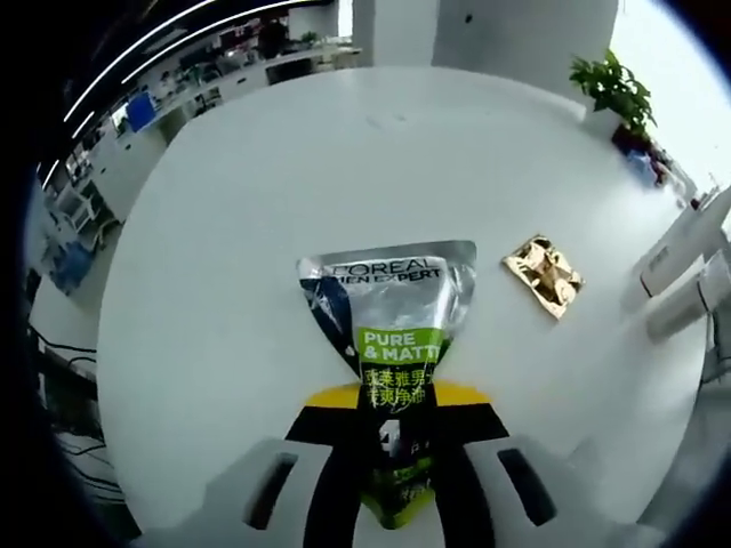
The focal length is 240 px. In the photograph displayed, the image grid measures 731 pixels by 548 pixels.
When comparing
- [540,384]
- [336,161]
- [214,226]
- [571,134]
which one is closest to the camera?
[540,384]

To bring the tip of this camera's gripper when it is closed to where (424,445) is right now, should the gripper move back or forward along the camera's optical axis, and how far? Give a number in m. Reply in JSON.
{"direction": "back", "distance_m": 0.042}

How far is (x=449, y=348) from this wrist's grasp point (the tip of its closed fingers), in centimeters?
4.2

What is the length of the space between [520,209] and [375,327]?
187mm

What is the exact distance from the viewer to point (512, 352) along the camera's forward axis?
13.6cm

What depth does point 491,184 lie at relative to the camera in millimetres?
222

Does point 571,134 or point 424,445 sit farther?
point 571,134

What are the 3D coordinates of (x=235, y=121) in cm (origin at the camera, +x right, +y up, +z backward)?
(-31.4, 32.7, -33.9)

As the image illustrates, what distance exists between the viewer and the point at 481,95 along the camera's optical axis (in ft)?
1.462

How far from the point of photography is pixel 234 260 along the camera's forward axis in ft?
0.538

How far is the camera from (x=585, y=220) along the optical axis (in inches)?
8.27

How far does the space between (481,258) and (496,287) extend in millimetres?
25

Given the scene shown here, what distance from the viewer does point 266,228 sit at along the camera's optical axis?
0.592 feet

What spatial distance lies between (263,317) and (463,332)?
5.05 inches

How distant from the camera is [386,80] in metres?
0.459

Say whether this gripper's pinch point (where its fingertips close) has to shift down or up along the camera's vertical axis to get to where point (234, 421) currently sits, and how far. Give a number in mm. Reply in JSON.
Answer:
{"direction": "down", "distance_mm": 35}

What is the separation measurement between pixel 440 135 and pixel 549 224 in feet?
0.598

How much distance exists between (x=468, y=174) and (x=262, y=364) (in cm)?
25.2

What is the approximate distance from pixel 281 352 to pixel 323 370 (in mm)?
29

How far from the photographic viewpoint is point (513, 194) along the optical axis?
0.216m

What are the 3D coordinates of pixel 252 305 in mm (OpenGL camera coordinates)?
(-93, -17, -146)

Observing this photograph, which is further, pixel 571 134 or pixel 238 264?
pixel 571 134

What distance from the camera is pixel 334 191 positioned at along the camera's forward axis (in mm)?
205

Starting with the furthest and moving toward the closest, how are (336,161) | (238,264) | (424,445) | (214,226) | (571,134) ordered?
(571,134) > (336,161) > (214,226) > (238,264) > (424,445)

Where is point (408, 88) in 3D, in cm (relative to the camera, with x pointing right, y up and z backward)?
(4.4, 43.5, -41.7)

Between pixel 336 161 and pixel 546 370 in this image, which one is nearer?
pixel 546 370

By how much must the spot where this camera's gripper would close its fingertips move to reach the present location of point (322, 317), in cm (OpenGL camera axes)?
(-3.5, 2.9, -0.9)
